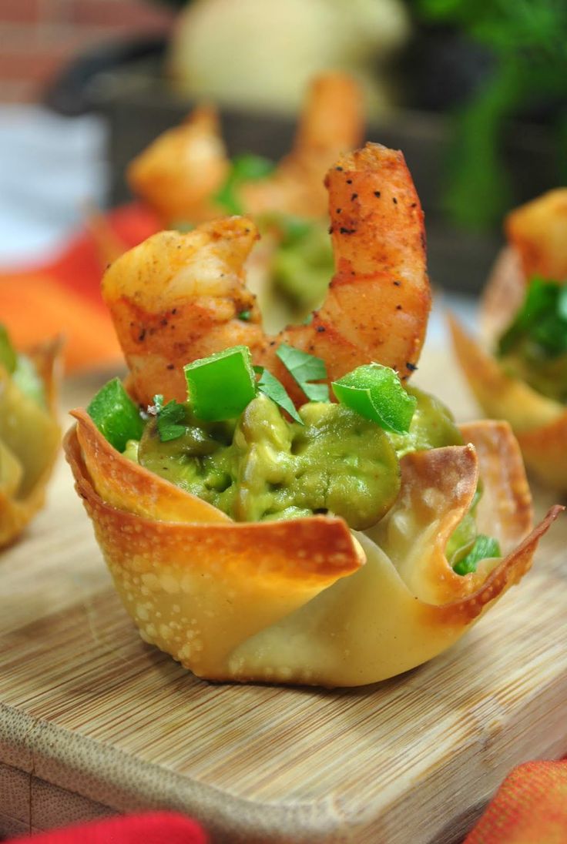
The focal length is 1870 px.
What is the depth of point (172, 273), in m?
0.25
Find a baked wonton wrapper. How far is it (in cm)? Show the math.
Position in the image: (308, 565)
Endpoints: (112, 569), (531, 562)
Apparent size = sqrt((531 - 112)^2 + (569 - 562)^2) = 419 px
Actual size: about 5.5 cm
Depth = focal length * actual size / apparent size = 1870 * 5.5 / 419 = 24.5 cm
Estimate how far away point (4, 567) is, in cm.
28.5
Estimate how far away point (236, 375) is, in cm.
23.9
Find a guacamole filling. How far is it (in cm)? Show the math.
Position in the image: (288, 440)
Endpoints: (88, 406), (480, 491)
Apparent size = sqrt((480 - 88)^2 + (491 - 406)^2) = 401 px
Actual size: about 5.2 cm
Depth = focal length * actual size / apparent size = 1870 * 5.2 / 401 = 24.2 cm
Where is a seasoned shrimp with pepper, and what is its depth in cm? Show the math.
Position in the image: (226, 313)
Endpoints: (117, 328), (424, 247)
Apparent size = sqrt((424 - 117)^2 + (328 - 247)^2) = 318 px
Actual size: about 4.2 cm
Depth = focal length * actual size / apparent size = 1870 * 4.2 / 318 = 24.7 cm
